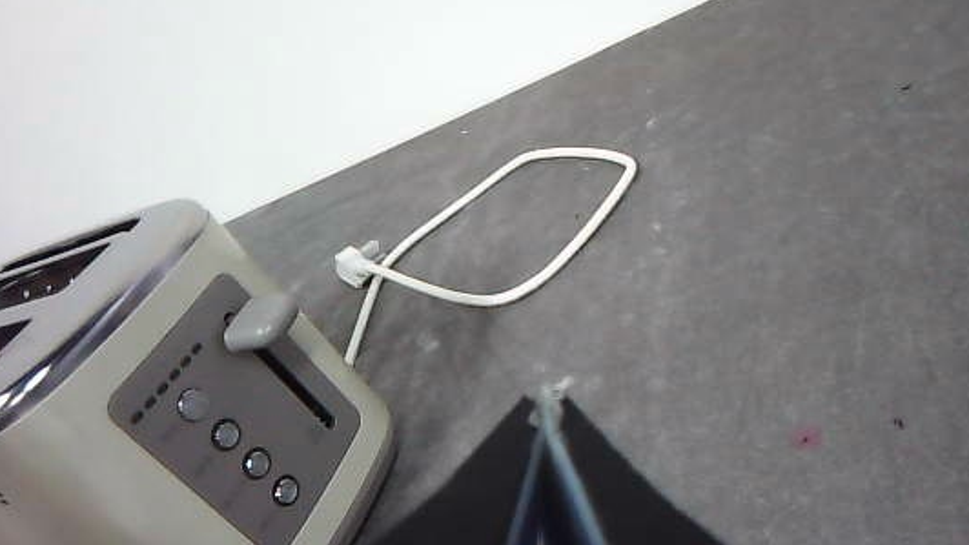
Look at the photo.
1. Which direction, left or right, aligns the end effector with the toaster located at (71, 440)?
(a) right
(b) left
b
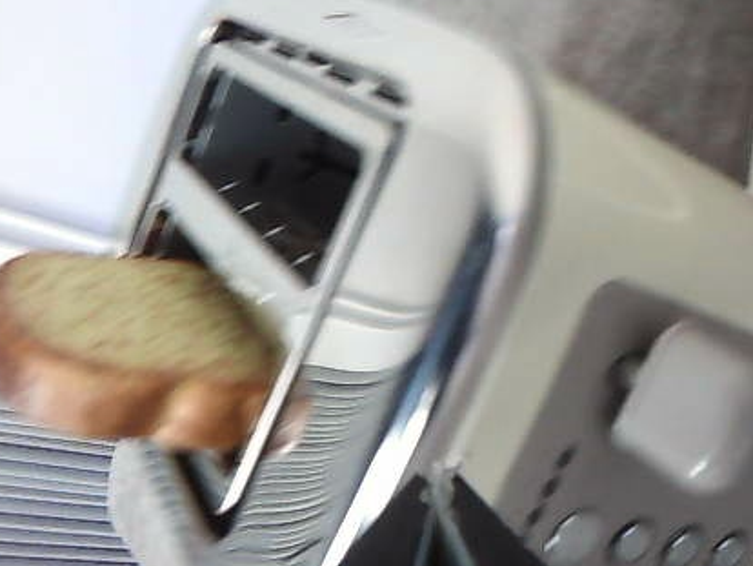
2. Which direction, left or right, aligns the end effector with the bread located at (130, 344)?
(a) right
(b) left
b
